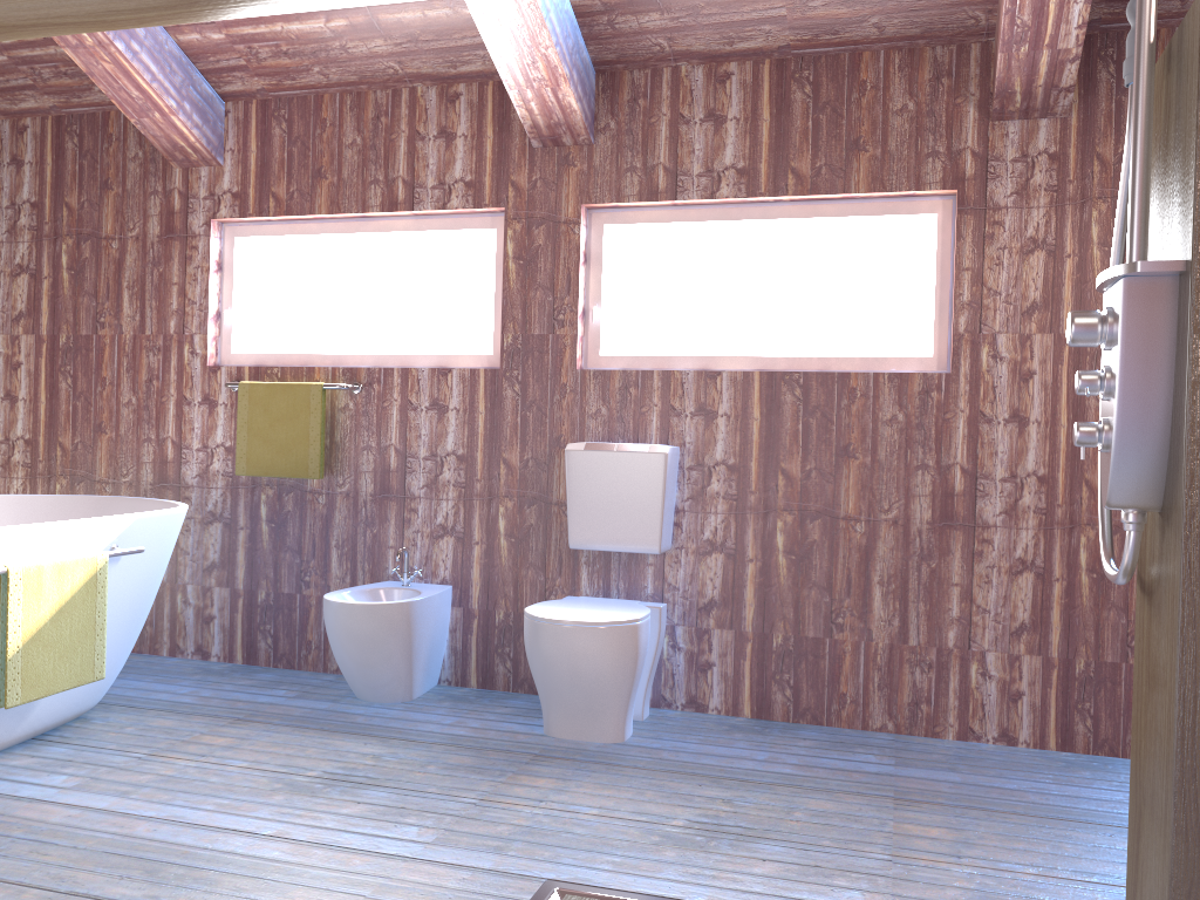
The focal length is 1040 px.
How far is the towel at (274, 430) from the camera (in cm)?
392.9
